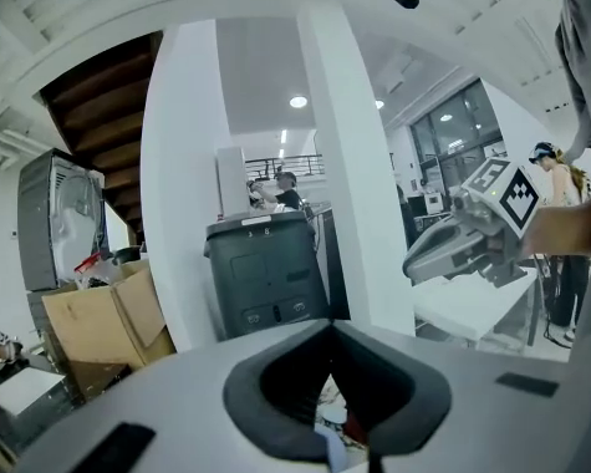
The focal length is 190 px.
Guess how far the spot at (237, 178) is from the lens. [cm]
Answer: About 192.6 cm from the camera.
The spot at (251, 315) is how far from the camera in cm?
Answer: Maybe 89.0 cm.
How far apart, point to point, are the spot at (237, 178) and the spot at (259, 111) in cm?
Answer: 342.8 cm or so.
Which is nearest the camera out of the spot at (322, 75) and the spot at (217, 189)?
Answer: The spot at (322, 75) is nearer the lens.
